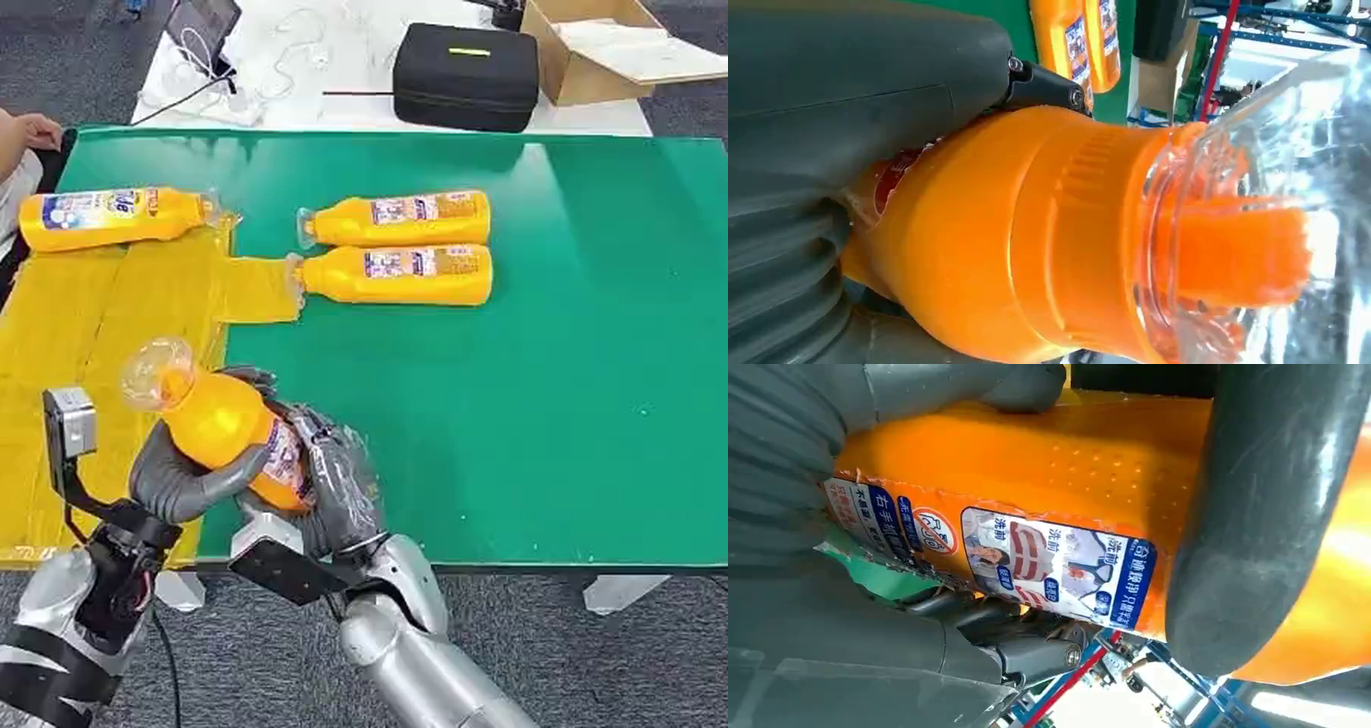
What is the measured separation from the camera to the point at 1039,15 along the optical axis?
421 mm

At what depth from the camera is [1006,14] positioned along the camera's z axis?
1.279 feet

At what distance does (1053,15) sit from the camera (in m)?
0.424
